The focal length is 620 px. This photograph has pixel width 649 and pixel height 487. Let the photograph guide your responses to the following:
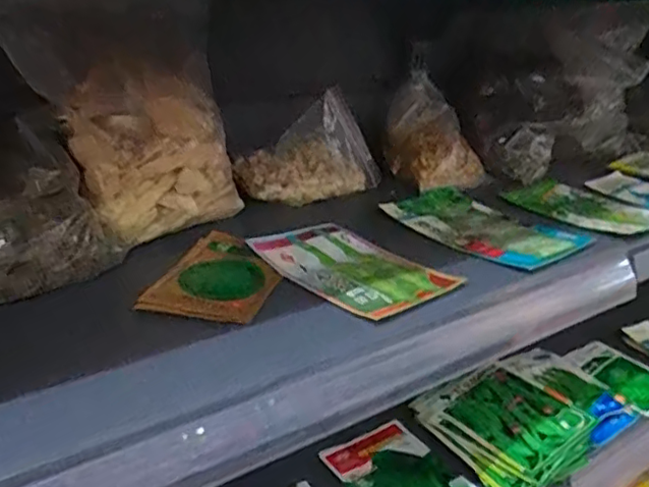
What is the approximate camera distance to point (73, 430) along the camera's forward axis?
36.0 cm

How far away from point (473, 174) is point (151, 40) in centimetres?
46.2

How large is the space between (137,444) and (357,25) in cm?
71.9

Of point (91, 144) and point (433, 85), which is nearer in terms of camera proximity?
point (91, 144)

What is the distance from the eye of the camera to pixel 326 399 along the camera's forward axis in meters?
0.425

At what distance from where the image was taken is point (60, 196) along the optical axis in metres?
0.522

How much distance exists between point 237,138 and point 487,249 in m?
0.364

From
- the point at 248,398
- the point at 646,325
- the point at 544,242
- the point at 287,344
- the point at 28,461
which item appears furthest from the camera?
the point at 646,325

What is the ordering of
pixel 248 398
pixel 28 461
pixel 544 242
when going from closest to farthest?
pixel 28 461
pixel 248 398
pixel 544 242

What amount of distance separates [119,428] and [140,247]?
265mm

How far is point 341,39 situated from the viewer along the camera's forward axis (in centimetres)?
90.2

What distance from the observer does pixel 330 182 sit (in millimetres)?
755

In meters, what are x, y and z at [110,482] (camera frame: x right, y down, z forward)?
(-0.121, 0.135, 0.348)

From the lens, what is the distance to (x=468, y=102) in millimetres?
911

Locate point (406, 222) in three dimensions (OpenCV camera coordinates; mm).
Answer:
(93, -24, 697)

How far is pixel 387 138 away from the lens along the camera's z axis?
834 mm

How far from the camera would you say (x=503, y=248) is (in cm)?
64.5

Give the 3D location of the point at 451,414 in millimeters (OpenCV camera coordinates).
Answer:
(166, 224, 809)

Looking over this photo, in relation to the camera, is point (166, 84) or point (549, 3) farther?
point (549, 3)

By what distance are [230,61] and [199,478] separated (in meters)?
0.481

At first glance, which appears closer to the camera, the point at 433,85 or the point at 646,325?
the point at 433,85

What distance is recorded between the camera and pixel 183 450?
371mm

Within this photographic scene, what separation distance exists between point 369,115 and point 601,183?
35.0 centimetres
